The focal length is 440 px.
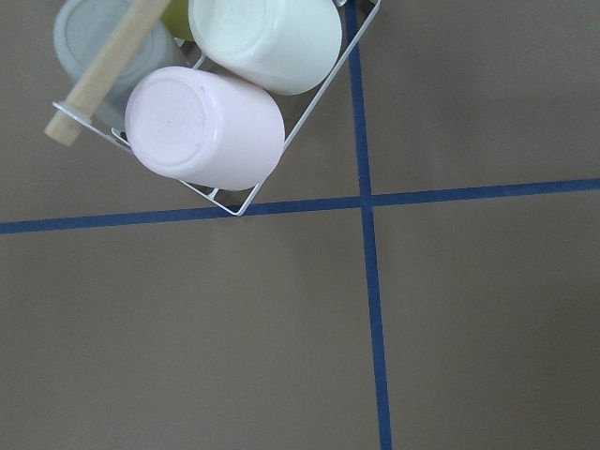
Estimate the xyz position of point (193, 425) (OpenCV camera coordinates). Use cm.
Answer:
(-9.2, 17.0, 37.4)

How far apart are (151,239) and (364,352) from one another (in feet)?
0.69

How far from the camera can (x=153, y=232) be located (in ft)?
1.26

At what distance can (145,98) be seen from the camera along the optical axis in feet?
0.74

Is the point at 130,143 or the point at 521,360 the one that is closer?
the point at 130,143

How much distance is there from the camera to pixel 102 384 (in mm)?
380

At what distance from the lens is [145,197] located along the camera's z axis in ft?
1.26

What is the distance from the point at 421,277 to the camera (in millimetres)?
373

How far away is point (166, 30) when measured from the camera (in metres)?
0.25

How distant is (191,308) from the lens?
0.38m

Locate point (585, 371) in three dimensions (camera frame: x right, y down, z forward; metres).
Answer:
(0.239, 0.121, 0.363)

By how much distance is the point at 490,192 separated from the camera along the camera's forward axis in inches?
14.71

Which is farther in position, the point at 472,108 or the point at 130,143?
the point at 472,108

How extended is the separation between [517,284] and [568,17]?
238mm

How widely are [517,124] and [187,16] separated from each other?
281 mm

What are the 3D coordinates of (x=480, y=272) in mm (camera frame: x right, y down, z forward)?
(153, 38, 371)

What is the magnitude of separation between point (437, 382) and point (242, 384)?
6.52 inches

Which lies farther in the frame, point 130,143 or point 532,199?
point 532,199

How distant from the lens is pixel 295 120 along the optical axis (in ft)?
1.26

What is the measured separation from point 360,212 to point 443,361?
0.474ft

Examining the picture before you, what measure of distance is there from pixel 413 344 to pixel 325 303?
8.2cm
